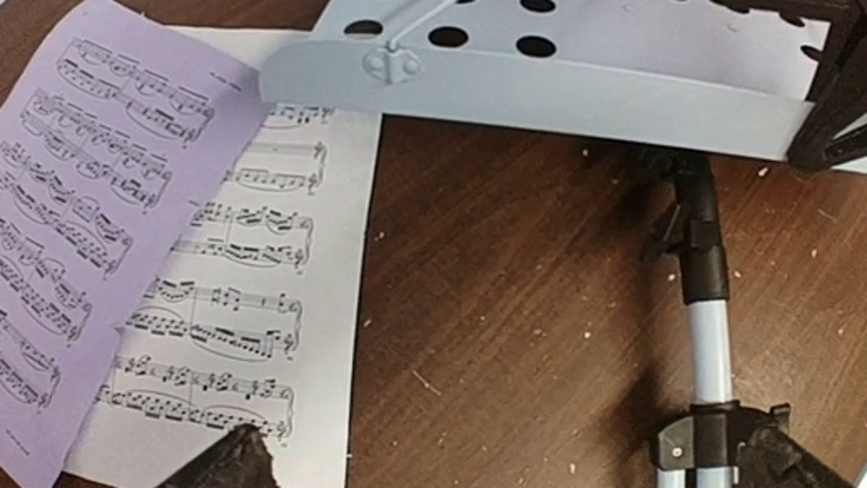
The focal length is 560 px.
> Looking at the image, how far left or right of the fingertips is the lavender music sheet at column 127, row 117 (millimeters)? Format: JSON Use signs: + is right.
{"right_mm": -246}
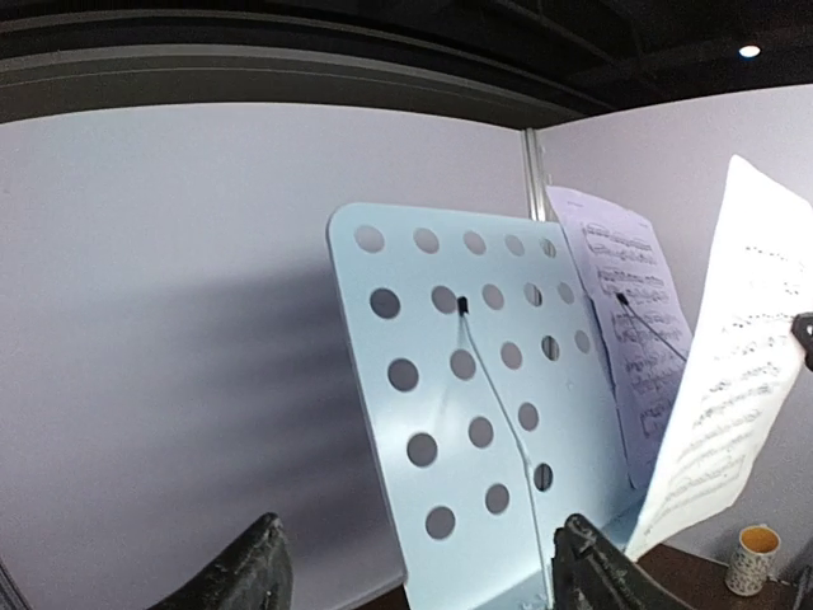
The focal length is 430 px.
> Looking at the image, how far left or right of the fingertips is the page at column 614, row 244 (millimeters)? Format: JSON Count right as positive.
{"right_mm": 198}
